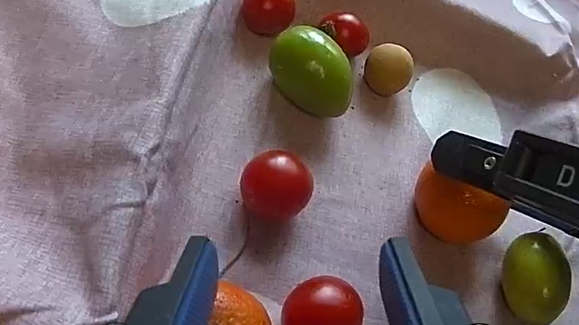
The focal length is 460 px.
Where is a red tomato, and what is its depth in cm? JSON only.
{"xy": [322, 311], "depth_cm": 14.3}
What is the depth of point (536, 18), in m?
0.329
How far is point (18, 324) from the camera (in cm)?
9.9
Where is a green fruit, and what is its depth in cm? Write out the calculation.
Position in the image: (309, 66)
Edges: (276, 37), (348, 104)
Size in the image = sqrt((348 - 276)^2 + (104 - 37)^2) = 98 px
Real size: about 4.5 cm
Distance from the camera = focal length * real size / size in the image = 460 * 4.5 / 98 = 21.1 cm
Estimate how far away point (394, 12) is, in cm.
26.0
